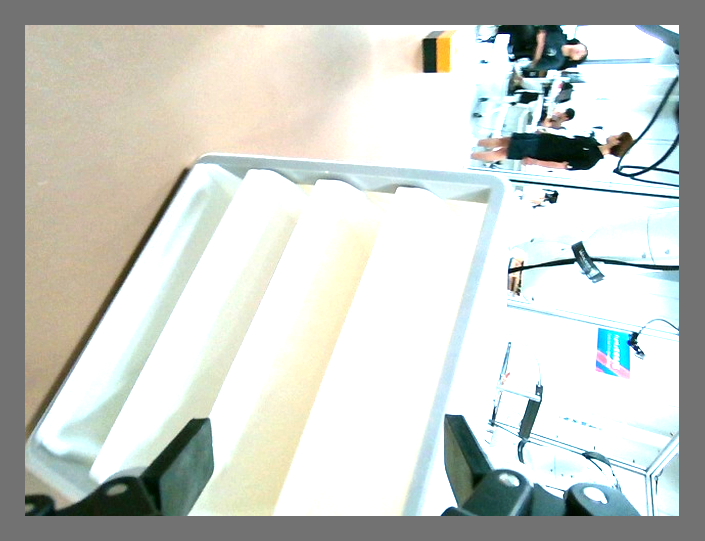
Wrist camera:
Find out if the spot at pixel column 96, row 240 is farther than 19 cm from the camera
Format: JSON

{"answer": true}

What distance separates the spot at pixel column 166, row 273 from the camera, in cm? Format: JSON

{"answer_cm": 34.2}

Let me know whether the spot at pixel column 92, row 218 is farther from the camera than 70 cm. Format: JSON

{"answer": false}

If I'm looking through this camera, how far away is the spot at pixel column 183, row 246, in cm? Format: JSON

{"answer_cm": 35.1}

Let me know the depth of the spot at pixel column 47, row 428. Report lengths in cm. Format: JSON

{"answer_cm": 28.6}

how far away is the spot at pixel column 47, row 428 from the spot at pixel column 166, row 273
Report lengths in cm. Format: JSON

{"answer_cm": 14.0}

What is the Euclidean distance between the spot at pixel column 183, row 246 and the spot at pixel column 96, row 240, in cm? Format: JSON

{"answer_cm": 6.7}

